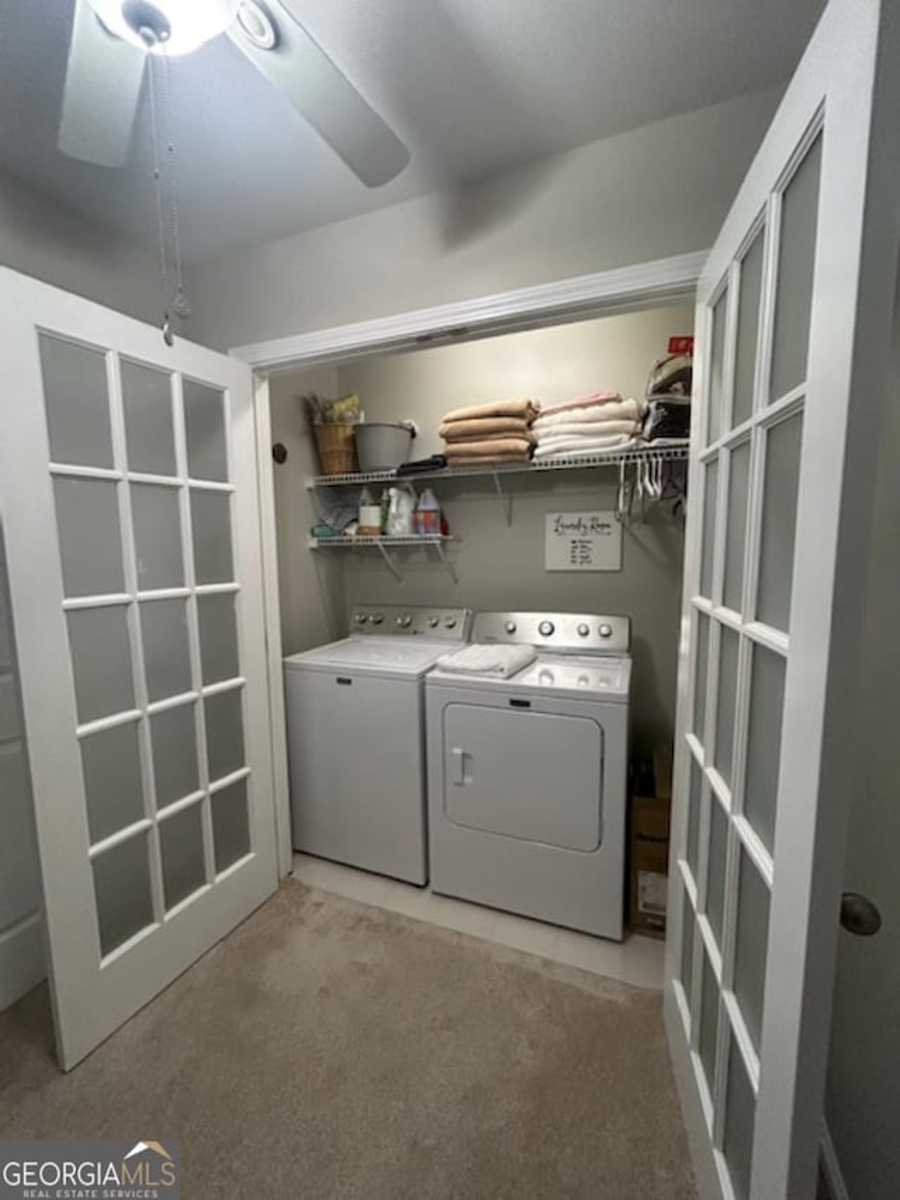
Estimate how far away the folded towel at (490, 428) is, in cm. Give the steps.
Endpoints: (438, 433), (529, 425)
Real span ~ 38.7 cm
Apparent span = sqrt((529 - 438)**2 + (433 - 425)**2) = 91 px
Focal length ~ 480 px
Distance from the camera = focal length * real span / apparent span = 480 * 38.7 / 91 = 204.1 cm
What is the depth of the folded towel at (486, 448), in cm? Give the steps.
Endpoints: (445, 448), (530, 446)
Real span ~ 36.2 cm
Apparent span = sqrt((530 - 445)**2 + (448 - 446)**2) = 85 px
Distance from the camera = focal length * real span / apparent span = 480 * 36.2 / 85 = 204.4 cm
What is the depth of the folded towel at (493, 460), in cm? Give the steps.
Endpoints: (447, 461), (530, 456)
Real span ~ 35.6 cm
Apparent span = sqrt((530 - 447)**2 + (461 - 456)**2) = 83 px
Distance from the camera = focal length * real span / apparent span = 480 * 35.6 / 83 = 205.9 cm
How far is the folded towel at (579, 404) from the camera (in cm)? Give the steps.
Endpoints: (537, 413), (621, 396)
Real span ~ 34.1 cm
Apparent span = sqrt((621 - 537)**2 + (413 - 396)**2) = 86 px
Distance from the camera = focal length * real span / apparent span = 480 * 34.1 / 86 = 190.3 cm
